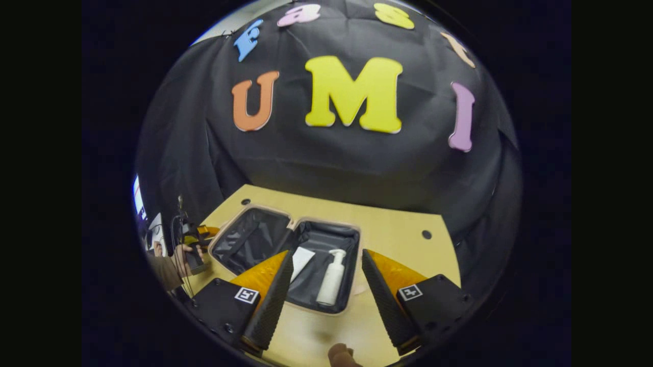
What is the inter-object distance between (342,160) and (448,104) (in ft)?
1.688

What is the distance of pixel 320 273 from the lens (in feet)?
1.448

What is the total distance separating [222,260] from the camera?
0.401 m

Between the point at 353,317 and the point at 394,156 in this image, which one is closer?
the point at 353,317

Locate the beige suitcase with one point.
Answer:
(327, 218)

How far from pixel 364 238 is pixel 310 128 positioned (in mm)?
520

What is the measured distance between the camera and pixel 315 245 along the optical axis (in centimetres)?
53.2

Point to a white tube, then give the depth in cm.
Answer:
(302, 257), 47.6 cm

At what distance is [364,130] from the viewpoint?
567mm

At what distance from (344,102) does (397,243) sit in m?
0.616

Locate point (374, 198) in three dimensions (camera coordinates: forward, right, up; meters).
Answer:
(0.739, 0.226, 0.002)

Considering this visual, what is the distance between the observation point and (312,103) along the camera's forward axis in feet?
1.794

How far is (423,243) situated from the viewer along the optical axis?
0.529m

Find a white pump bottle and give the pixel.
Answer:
[330, 280]

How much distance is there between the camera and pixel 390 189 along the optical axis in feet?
2.254

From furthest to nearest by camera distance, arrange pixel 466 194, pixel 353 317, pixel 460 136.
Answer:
pixel 466 194 → pixel 460 136 → pixel 353 317

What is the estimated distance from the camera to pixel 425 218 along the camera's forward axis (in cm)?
65.0

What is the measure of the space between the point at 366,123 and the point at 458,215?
693mm

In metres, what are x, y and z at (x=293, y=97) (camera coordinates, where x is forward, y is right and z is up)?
(0.545, -0.123, 0.460)

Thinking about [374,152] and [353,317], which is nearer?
[353,317]
